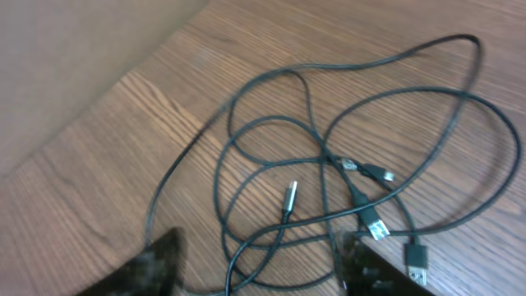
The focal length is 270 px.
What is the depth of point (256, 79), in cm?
34.5
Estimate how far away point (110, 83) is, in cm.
40.3
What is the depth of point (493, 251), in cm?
21.4
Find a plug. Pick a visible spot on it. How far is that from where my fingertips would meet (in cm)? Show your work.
Where the fingertips would meet: at (260, 243), depth ≈ 9.5 cm
Plug: at (415, 250), depth ≈ 21.8 cm
Forward = object depth - fingertip depth = 21.8 - 9.5 = 12.3 cm
Right of the fingertips ≈ 12.6 cm
Down from the fingertips ≈ 5.0 cm
Total distance = √(forward² + right² + down²) = √(12.3² + 12.6² + 5.0²) = 18.3 cm
